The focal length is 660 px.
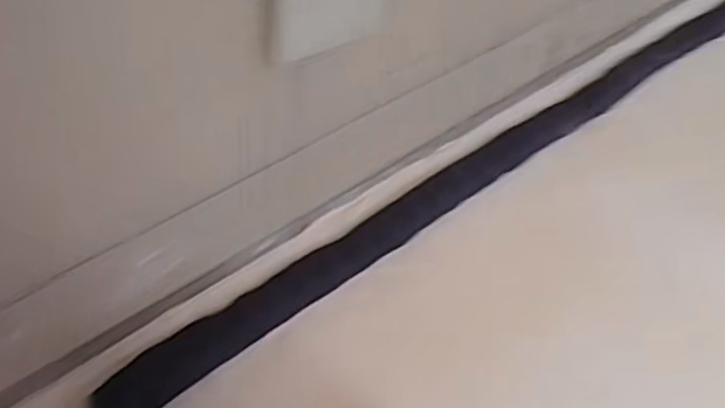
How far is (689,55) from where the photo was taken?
1.013 m

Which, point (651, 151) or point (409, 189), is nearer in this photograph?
point (409, 189)

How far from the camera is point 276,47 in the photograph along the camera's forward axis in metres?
0.524

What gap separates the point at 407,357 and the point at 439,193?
0.216 metres

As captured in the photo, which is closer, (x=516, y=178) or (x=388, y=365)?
(x=388, y=365)

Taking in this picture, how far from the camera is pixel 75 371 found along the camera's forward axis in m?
0.608

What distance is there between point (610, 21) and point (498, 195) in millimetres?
416

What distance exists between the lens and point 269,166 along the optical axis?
652 mm

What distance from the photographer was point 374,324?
65.2cm

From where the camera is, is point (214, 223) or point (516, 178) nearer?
point (214, 223)

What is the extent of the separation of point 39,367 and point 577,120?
0.696 m

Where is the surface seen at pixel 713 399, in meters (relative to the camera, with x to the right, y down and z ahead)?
(0.360, 0.200, 0.681)

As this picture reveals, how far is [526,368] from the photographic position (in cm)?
65.3

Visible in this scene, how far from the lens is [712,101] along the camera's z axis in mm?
965

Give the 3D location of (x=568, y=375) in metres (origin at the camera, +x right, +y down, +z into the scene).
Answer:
(0.206, 0.171, 0.664)

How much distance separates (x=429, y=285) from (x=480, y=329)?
6.8 cm

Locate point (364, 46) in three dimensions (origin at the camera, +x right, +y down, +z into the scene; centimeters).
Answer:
(0.2, -15.0, 62.3)

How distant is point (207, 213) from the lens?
2.059ft

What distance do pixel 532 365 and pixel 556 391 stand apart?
1.26 inches

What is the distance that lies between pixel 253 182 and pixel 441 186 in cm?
23.6

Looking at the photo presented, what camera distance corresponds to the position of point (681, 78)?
97.8cm

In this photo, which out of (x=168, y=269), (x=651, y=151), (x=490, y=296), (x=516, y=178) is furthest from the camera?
(x=651, y=151)

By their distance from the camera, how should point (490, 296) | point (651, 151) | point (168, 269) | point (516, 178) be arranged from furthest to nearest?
point (651, 151) → point (516, 178) → point (490, 296) → point (168, 269)
